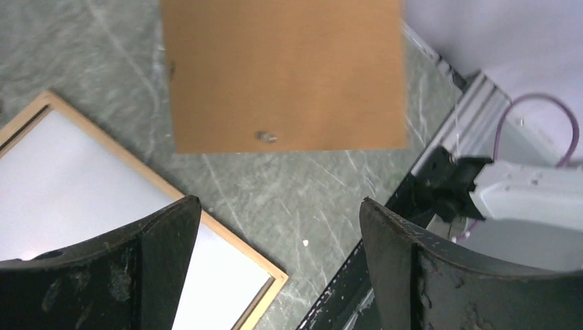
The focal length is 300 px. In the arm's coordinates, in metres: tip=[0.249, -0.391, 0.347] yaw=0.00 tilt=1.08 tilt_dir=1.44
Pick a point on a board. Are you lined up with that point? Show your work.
Board: pixel (78, 185)
Spot straight below the gripper: (235, 212)
Gap right in the image: about -0.223 m
Gap up in the image: about 0.033 m
Image right, in the arm's axes = (cos(yaw), sin(yaw)) = (cos(0.00), sin(0.00)) = (1.000, 0.000)
Image up, in the arm's axes = (-sin(yaw), cos(yaw)) = (0.000, 1.000)
Move = gap right * image right + gap up * image up = -0.223 * (1.000, 0.000) + 0.033 * (0.000, 1.000) = (-0.223, 0.033) m
New position = tip + move = (0.249, -0.391) + (-0.223, 0.033) = (0.026, -0.358) m
Distance to move = sqrt((-0.223)^2 + 0.033^2) = 0.225 m
Lined up (within 0.02 m)? 0.225 >= 0.02, so no
